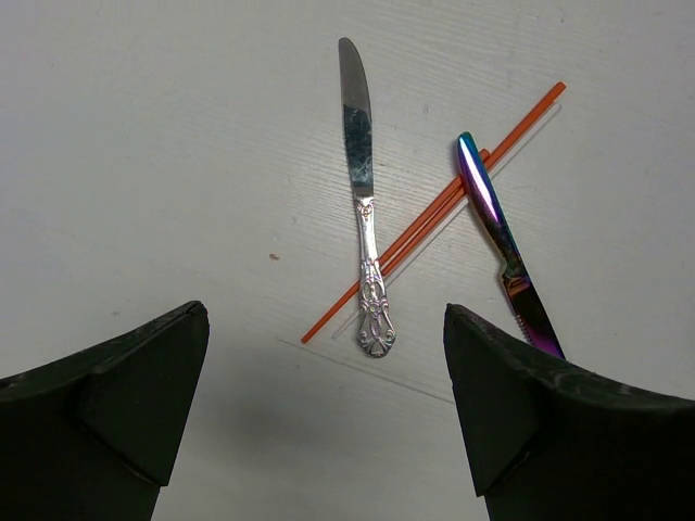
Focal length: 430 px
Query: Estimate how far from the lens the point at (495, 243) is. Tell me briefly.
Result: It's 298 mm away.
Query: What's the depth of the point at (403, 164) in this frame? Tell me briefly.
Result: I'd estimate 306 mm.
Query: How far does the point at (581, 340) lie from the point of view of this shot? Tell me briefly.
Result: It's 303 mm away.
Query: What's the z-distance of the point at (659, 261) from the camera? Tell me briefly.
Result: Around 304 mm.
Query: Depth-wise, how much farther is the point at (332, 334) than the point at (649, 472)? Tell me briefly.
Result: Estimated 249 mm.
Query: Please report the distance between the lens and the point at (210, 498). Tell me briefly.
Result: The camera is 302 mm from the point at (210, 498).
